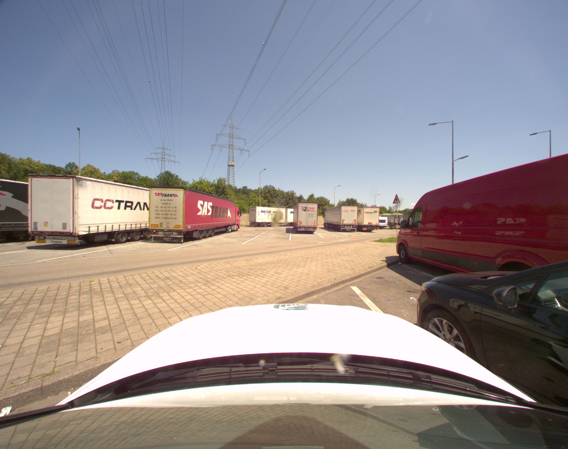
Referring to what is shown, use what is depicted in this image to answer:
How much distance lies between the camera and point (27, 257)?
9.58 metres

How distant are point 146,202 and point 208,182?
99.1 ft

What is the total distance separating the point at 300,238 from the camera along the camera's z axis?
2100 cm

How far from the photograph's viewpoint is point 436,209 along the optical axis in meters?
6.07

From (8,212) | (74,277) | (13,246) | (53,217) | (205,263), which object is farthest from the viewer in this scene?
(8,212)

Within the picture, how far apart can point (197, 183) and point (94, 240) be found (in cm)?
3384

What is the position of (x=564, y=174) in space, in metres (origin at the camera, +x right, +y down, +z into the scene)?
(4.03, -0.70, 3.10)

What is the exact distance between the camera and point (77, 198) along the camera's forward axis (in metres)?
11.5

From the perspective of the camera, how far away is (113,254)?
35.2 feet

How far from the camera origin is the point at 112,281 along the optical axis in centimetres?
507

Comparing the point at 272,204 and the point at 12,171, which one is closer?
the point at 272,204

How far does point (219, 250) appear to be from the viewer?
1200 centimetres

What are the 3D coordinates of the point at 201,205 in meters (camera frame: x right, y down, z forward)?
(-7.24, -1.51, 17.78)

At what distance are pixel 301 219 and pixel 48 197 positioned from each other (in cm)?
2117

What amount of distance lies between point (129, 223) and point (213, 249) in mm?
7498

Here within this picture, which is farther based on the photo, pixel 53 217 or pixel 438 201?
pixel 53 217

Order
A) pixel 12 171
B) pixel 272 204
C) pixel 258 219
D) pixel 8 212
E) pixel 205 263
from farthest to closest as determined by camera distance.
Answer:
pixel 12 171
pixel 272 204
pixel 258 219
pixel 8 212
pixel 205 263

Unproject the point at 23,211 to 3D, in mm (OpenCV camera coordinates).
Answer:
(-17786, -765, 14292)

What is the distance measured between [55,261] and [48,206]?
15.5 feet

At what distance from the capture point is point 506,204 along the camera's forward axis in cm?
394

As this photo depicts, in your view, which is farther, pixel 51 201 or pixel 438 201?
pixel 51 201

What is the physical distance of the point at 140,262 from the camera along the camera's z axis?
8.41 metres

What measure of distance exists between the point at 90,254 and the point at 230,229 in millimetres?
16296
